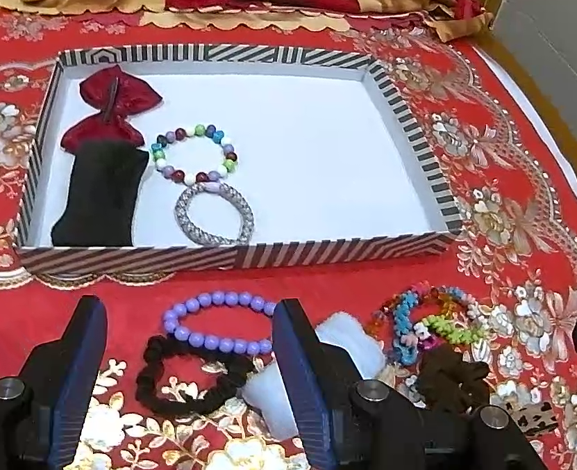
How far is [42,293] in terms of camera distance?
0.838 feet

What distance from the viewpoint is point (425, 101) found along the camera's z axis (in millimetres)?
474

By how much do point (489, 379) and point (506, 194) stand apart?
0.670ft

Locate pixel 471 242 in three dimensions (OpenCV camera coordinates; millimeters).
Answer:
(170, 9, 367)

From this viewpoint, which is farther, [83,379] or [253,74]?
[253,74]

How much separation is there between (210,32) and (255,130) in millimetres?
180

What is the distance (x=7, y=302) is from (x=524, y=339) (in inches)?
15.99

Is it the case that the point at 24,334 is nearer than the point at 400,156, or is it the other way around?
the point at 24,334

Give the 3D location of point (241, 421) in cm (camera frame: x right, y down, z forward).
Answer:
(-2.4, 11.5, 24.5)

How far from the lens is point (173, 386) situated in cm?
24.6

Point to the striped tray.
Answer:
(235, 254)

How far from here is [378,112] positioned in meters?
0.434

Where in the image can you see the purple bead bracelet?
(219, 322)

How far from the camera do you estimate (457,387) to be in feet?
0.875

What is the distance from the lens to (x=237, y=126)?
37.8 cm

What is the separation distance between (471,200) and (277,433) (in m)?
0.287

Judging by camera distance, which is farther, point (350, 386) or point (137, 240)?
point (137, 240)

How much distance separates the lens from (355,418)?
0.080m

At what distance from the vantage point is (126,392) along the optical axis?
0.237m
